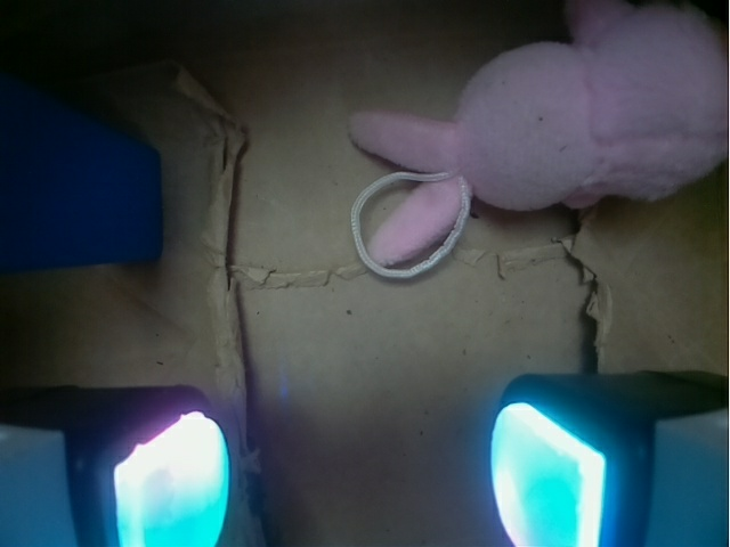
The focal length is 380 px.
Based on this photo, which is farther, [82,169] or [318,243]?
[318,243]

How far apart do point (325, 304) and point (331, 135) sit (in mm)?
46

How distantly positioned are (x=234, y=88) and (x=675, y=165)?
0.344ft

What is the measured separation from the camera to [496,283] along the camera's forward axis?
10.6cm

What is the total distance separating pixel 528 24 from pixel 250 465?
0.146m

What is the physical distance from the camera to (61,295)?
10.2 cm

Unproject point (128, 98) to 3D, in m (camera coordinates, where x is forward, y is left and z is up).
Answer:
(0.099, 0.060, 0.050)

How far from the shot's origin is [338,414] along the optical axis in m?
0.104

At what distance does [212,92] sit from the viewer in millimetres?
100

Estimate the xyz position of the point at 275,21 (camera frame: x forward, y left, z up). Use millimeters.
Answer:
(97, 19, 68)

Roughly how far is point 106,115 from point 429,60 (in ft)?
0.296

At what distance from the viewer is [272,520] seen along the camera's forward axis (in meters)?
0.103

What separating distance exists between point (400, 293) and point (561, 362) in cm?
5.2

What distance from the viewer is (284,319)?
104mm

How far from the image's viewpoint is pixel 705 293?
0.108 meters

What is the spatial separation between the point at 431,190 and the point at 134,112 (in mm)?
83

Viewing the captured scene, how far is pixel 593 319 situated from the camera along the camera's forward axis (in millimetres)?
108

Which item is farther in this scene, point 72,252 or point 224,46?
point 224,46

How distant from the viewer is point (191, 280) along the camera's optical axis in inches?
4.04

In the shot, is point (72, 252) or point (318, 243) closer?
point (72, 252)

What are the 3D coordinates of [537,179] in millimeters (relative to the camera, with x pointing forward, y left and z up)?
(78, -40, 21)
